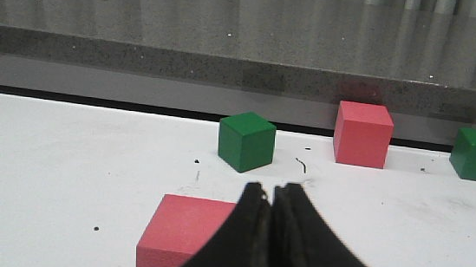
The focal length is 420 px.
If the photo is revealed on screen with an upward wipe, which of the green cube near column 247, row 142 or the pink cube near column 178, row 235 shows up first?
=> The pink cube.
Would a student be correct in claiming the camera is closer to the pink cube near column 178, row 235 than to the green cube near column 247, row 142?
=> Yes.
